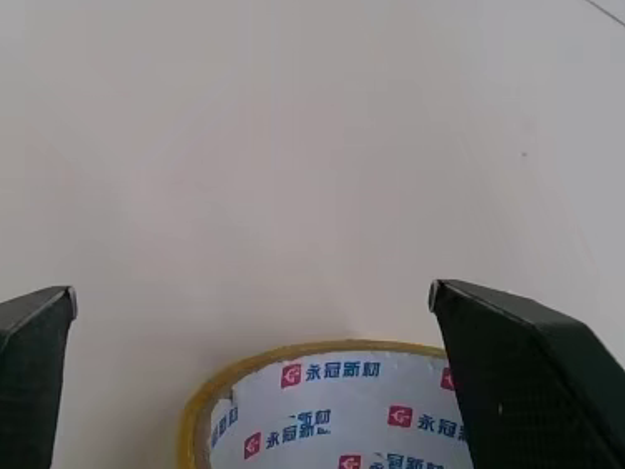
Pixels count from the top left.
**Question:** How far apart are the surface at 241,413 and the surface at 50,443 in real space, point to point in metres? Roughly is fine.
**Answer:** 0.05 meters

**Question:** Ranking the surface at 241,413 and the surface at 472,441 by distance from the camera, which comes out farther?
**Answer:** My answer is the surface at 241,413.

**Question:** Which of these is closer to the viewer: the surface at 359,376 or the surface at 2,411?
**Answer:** Going with the surface at 2,411.

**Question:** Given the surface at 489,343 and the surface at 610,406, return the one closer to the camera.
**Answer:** It's the surface at 610,406.

